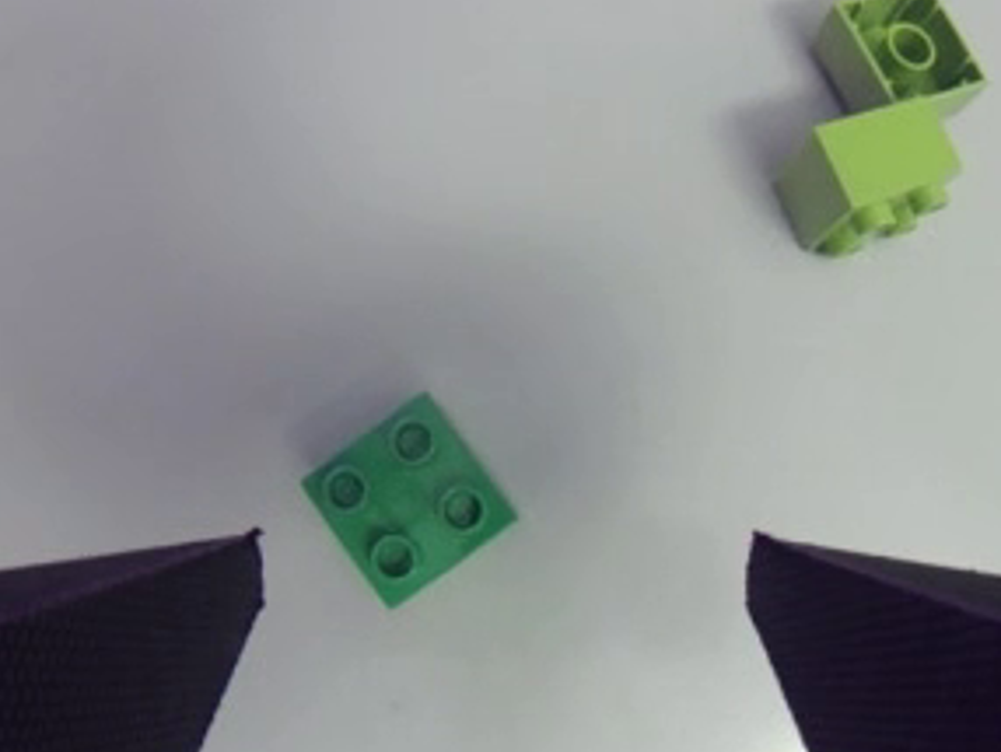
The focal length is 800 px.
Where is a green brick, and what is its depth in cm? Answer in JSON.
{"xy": [411, 501], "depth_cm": 15.4}
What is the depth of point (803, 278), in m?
0.179
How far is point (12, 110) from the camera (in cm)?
19.2
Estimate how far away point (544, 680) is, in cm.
16.4
